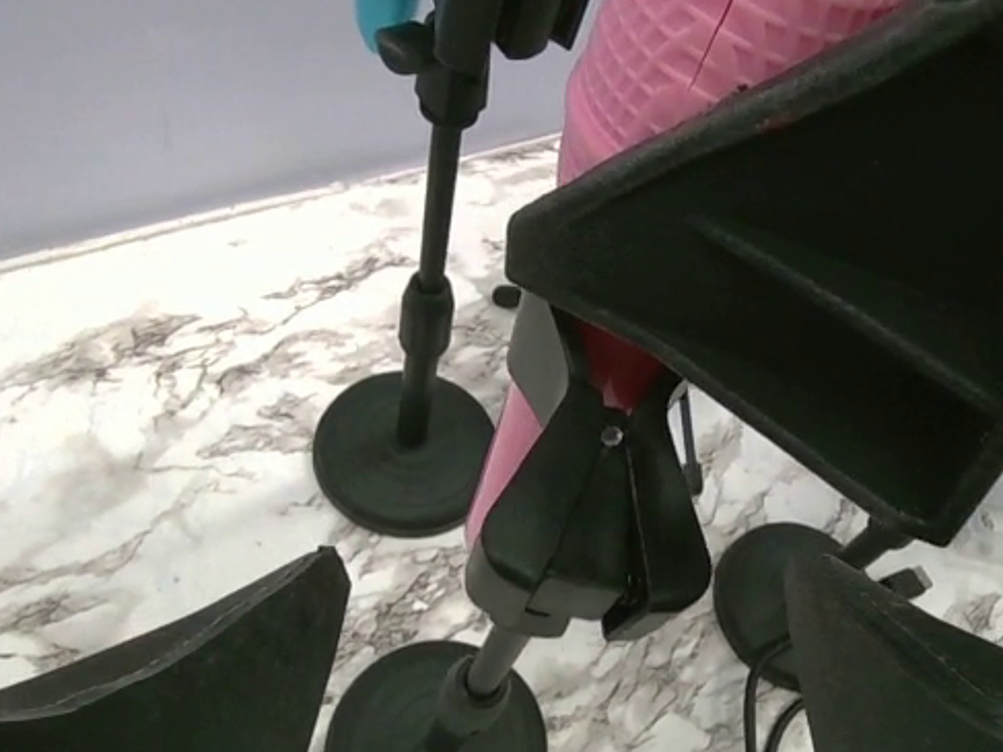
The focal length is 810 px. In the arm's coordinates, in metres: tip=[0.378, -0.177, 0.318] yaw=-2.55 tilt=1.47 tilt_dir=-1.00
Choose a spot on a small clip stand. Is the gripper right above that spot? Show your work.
Small clip stand: pixel (437, 748)
Where the gripper would land: (570, 577)
Offset right in the picture ≈ -0.005 m
Offset up in the picture ≈ 0.039 m (measured parallel to the ground, though from here the point appears below the landing spot)
Picture right, in the arm's axes = (cos(yaw), sin(yaw)) = (cos(-2.55), sin(-2.55)) = (-0.830, -0.558)
Picture up, in the arm's axes = (-sin(yaw), cos(yaw)) = (0.558, -0.830)
Move = offset right × picture right + offset up × picture up = -0.005 × (-0.830, -0.558) + 0.039 × (0.558, -0.830) = (0.026, -0.030) m
Target = tip + move = (0.378, -0.177) + (0.026, -0.030) = (0.404, -0.207) m
Distance to move = √(0.026² + (-0.030)²) = 0.040 m
Lined up (within 0.02 m)? 0.040 ≥ 0.02, so no
